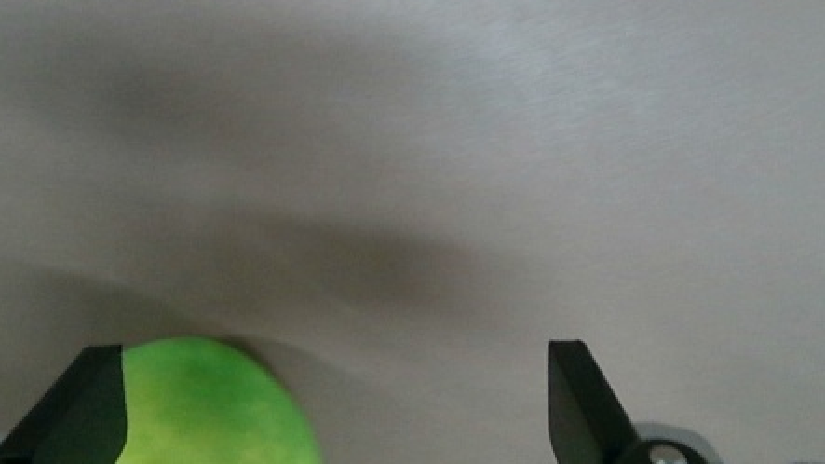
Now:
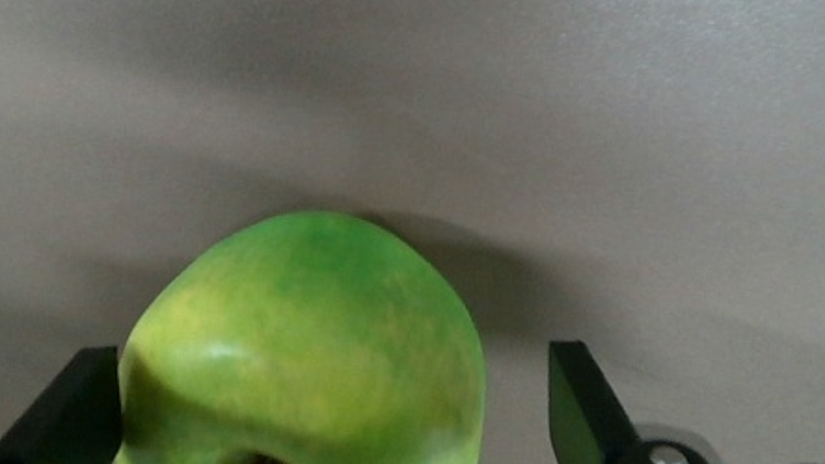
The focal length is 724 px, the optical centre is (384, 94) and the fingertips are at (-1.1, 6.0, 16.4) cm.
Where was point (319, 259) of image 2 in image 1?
[196, 386]
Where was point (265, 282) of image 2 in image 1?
[151, 407]
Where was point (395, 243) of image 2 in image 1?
[257, 371]
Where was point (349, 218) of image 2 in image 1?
[220, 346]
